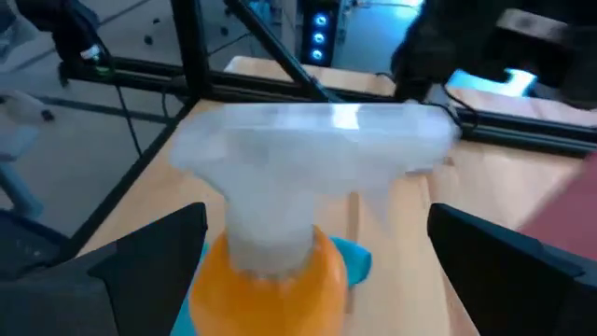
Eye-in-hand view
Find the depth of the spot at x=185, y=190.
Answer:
39.1cm
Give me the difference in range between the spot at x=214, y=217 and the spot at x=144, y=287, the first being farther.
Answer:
29.5cm
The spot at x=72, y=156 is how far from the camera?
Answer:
146.5cm
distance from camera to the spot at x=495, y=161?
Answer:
46.7cm
